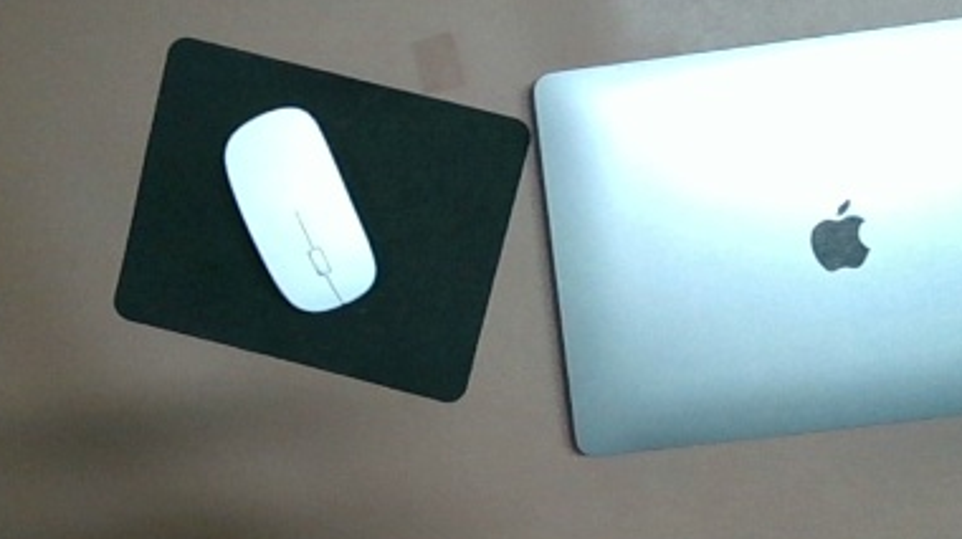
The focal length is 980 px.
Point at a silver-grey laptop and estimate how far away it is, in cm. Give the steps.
Location: (846, 229)
Edge pixels: (820, 38), (866, 423)
Size in pixels = √((866 - 820)² + (423 - 38)²) = 388 px
Actual size ≈ 20.8 cm
Distance from the camera = focal length × actual size / size in pixels = 980 × 20.8 / 388 = 52.5 cm
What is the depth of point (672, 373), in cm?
53.8
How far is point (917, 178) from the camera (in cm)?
51.9
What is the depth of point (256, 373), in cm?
55.8
